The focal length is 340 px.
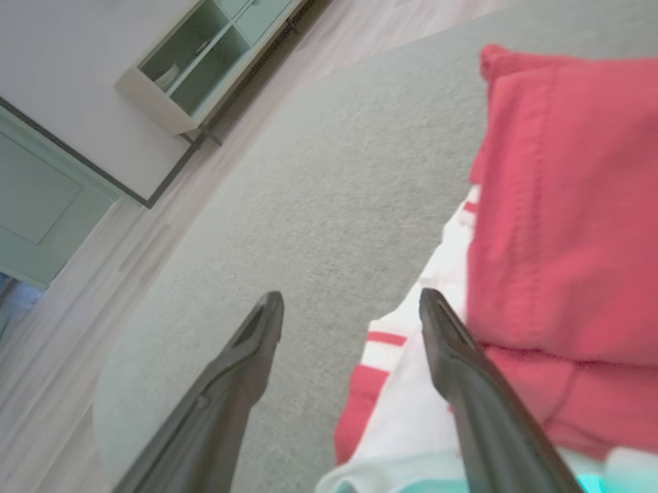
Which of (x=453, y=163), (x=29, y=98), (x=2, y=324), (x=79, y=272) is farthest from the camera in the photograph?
(x=2, y=324)

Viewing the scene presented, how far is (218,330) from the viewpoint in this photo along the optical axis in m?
0.225

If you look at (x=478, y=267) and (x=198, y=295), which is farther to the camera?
(x=198, y=295)

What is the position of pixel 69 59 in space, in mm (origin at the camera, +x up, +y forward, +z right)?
(901, 1705, -1247)

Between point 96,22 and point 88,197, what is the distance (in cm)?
116.9

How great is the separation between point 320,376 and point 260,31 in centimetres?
219.1

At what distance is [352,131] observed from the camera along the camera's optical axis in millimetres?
262

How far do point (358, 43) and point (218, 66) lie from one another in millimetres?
830

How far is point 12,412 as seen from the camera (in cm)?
156.0

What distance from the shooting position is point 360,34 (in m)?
1.543

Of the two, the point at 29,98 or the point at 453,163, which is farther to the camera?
the point at 29,98

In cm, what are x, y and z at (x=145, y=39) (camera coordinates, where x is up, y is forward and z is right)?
(109.6, 188.9, -96.9)

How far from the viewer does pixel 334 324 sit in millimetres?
160

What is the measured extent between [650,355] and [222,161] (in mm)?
1783

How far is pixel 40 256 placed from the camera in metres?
2.358

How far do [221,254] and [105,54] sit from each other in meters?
2.065

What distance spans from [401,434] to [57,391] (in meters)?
1.774

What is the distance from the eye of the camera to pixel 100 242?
2.254 meters

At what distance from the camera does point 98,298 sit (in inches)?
64.92

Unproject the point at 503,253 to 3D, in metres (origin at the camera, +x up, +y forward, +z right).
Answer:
(-0.002, 0.081, 0.043)

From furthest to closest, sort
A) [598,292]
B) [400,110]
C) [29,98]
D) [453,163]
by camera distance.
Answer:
[29,98] > [400,110] > [453,163] > [598,292]

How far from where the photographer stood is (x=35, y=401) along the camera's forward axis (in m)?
1.443

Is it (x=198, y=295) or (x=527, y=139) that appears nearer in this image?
(x=527, y=139)
